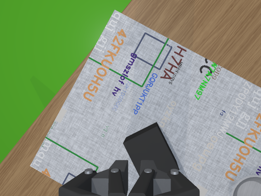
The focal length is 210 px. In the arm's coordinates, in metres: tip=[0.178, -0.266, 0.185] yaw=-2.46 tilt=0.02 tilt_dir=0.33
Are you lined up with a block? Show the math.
Block: pixel (150, 149)
Where the gripper would land: (144, 124)
Gap right in the picture ≈ 0.009 m
Gap up in the picture ≈ -0.030 m
Picture right, in the arm's axes = (cos(yaw), sin(yaw)) = (cos(-2.46), sin(-2.46)) = (-0.777, -0.630)
Picture up, in the arm's axes = (-sin(yaw), cos(yaw)) = (0.630, -0.777)
Move = gap right × picture right + gap up × picture up = 0.009 × (-0.777, -0.630) + (-0.030) × (0.630, -0.777) = (-0.026, 0.018) m
Target = tip + move = (0.178, -0.266) + (-0.026, 0.018) = (0.152, -0.248) m
Distance to move = √((-0.026)² + 0.018²) = 0.032 m
Lined up (within 0.02 m)? 0.032 ≥ 0.02, so no
